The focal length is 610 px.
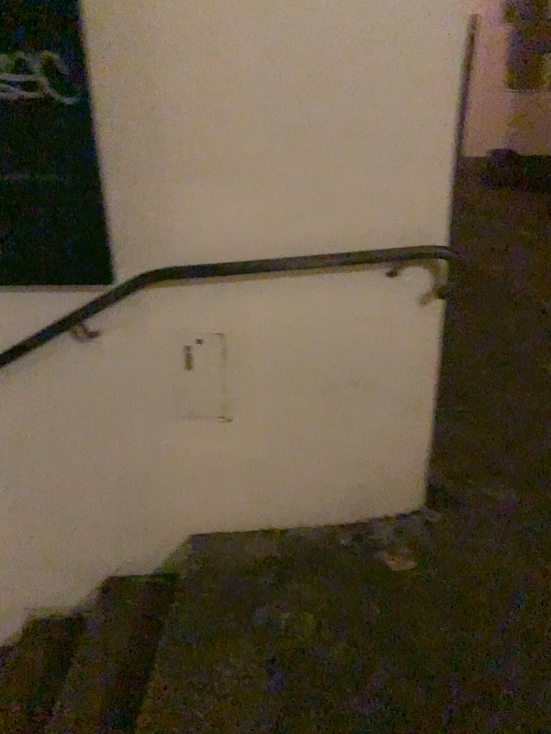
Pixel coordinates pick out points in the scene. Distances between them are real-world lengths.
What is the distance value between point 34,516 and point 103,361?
605 millimetres

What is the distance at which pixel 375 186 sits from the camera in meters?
1.54

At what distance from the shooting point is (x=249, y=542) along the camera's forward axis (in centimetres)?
190

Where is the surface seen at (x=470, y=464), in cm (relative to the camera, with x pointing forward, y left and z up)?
(215, -69, -37)

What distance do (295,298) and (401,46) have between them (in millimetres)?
653

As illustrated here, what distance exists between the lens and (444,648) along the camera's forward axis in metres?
1.50

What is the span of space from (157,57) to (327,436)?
111 centimetres

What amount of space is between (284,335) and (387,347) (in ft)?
0.97

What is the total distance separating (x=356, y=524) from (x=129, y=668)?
78 cm

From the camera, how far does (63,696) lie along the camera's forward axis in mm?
1668

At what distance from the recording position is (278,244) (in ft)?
5.22

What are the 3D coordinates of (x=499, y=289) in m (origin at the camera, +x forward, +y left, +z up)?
(3.88, -1.43, 0.44)

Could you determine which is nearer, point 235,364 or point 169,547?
point 235,364

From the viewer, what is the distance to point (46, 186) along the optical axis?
4.75 feet

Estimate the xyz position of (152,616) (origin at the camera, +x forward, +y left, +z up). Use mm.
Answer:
(1805, 362, -764)

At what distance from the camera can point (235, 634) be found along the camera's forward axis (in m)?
1.59

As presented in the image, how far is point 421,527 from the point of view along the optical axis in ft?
6.19

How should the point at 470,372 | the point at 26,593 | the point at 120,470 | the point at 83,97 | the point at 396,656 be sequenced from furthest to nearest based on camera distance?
the point at 470,372 > the point at 26,593 > the point at 120,470 > the point at 396,656 > the point at 83,97

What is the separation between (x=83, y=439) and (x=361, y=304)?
2.97ft

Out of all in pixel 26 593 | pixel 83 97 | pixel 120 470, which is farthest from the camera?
pixel 26 593

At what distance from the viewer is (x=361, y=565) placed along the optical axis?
177cm

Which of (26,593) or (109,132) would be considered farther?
(26,593)

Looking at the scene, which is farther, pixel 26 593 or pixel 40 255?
pixel 26 593
